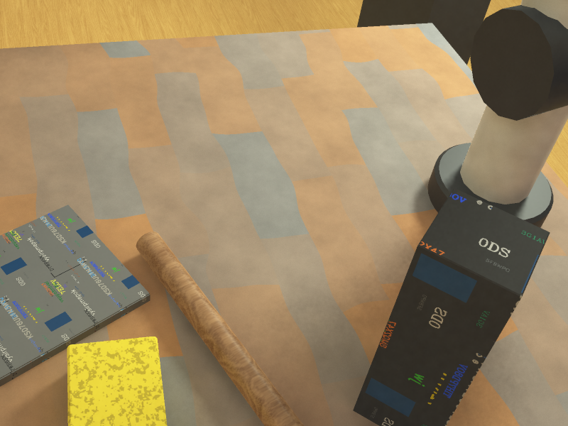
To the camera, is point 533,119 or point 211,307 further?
point 533,119

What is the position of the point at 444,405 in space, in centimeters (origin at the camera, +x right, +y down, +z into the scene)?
(11.9, 14.3, 53.7)

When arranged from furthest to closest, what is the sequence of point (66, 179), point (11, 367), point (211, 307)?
point (66, 179), point (211, 307), point (11, 367)

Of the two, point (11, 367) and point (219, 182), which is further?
point (219, 182)

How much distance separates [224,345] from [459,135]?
0.445m

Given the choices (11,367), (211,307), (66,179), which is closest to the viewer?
(11,367)

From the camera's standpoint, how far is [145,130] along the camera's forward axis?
0.821m

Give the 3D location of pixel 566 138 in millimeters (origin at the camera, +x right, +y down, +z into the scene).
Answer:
(922, -242, 2353)

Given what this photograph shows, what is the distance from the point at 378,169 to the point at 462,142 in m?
0.129

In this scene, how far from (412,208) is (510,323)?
0.545 feet

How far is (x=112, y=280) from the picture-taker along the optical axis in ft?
2.144

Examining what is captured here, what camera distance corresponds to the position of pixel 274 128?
85.4cm

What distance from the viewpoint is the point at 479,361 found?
1.608 feet

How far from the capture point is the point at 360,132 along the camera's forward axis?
34.29 inches

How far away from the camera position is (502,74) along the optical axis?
0.662 m

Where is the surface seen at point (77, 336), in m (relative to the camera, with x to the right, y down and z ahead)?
(-0.175, 0.104, 0.610)

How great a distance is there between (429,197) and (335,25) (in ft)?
6.524

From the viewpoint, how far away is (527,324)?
27.35 inches

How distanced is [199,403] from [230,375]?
0.108 ft

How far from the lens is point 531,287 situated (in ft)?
2.393

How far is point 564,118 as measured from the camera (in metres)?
0.693

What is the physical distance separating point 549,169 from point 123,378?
1.877 ft

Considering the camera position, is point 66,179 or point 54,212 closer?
point 54,212
